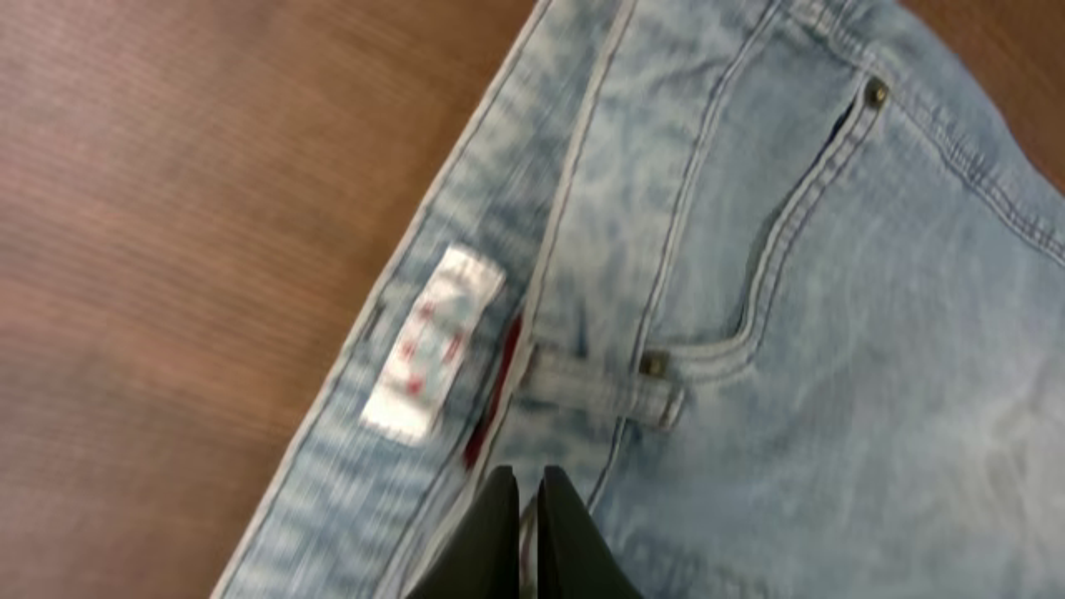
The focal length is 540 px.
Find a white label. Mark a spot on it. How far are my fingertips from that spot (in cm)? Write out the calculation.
Where the fingertips would meet: pixel (528, 491), depth ≈ 9.5 cm
White label: pixel (416, 376), depth ≈ 14.7 cm
Ahead = object depth - fingertip depth = 14.7 - 9.5 = 5.2 cm
Right of the fingertips ≈ -3.1 cm
Down from the fingertips ≈ -1.3 cm
Straight-line distance = sqrt(ahead^2 + right^2 + down^2) = sqrt(5.2^2 + (-3.1)^2 + (-1.3)^2) = 6.2 cm
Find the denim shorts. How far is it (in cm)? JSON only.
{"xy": [759, 208], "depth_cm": 17.5}
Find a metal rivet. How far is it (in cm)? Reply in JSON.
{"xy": [874, 89], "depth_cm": 18.7}
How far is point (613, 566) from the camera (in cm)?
6.2
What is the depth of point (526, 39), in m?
0.151
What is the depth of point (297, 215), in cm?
13.5
